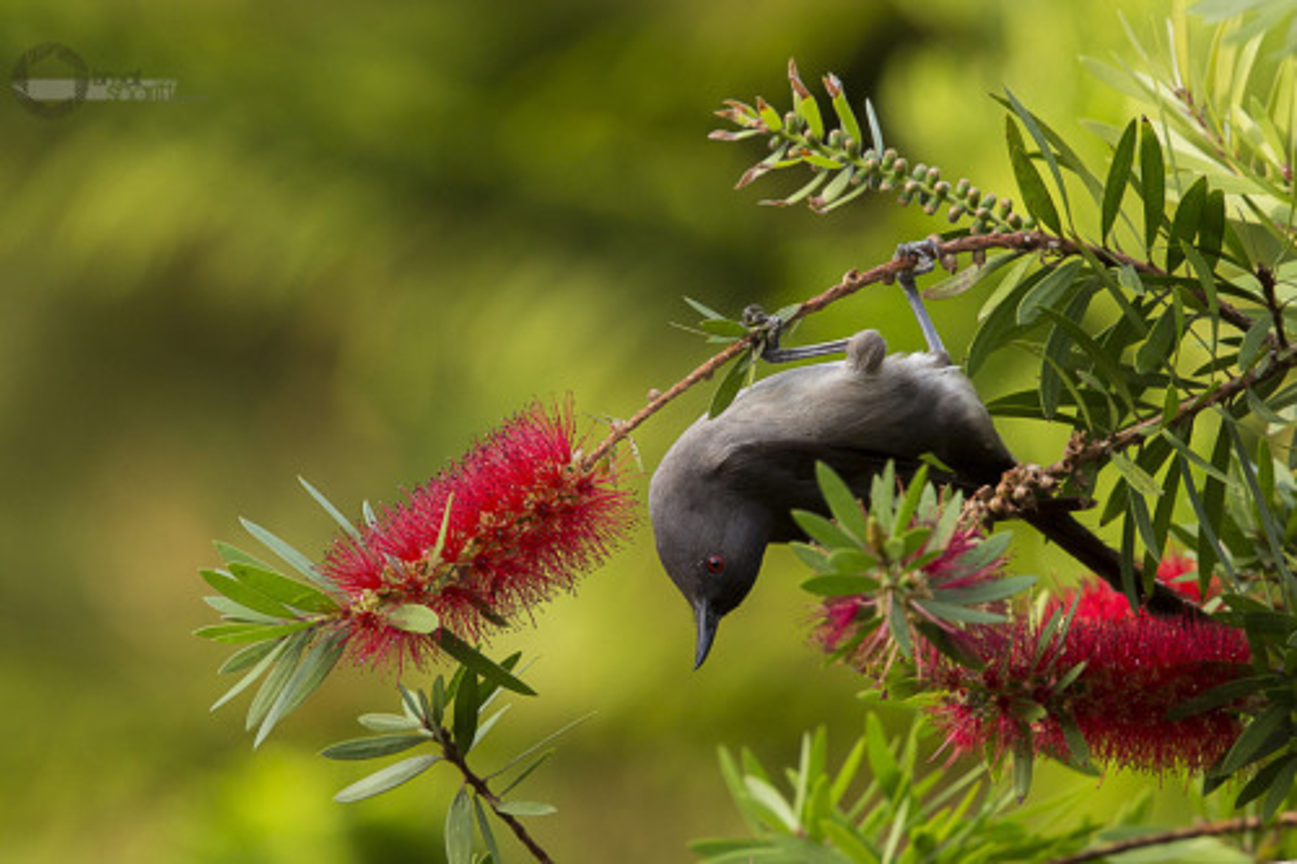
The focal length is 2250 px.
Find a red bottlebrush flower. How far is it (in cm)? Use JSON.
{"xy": [1095, 694], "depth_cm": 47.4}
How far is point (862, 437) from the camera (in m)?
0.549
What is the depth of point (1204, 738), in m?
0.482
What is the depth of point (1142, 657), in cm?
47.6
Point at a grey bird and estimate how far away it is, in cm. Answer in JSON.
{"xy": [852, 439], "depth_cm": 54.9}
